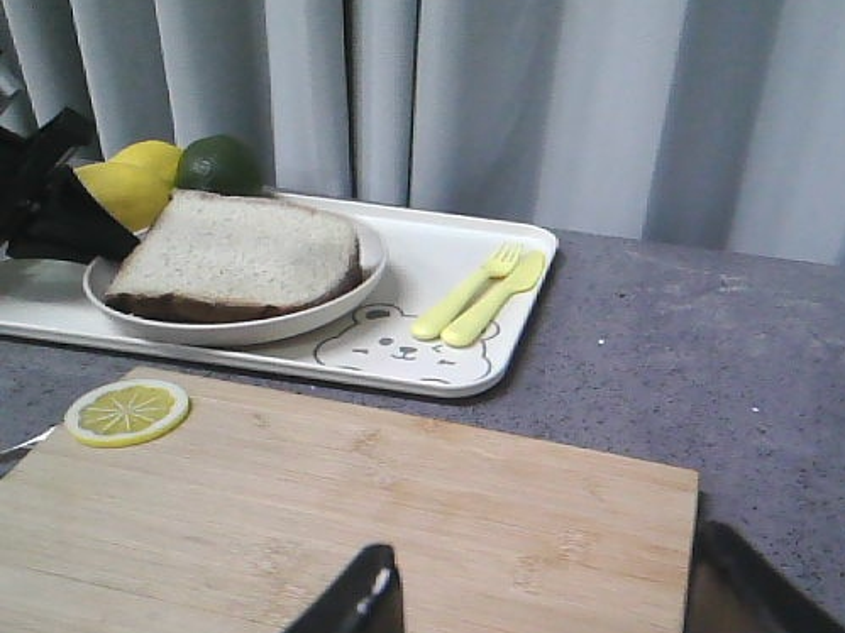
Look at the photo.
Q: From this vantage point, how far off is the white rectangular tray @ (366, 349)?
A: Approximately 53.8 cm
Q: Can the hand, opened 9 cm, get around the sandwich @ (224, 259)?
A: No
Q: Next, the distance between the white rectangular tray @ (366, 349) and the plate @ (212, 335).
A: Approximately 9.2 cm
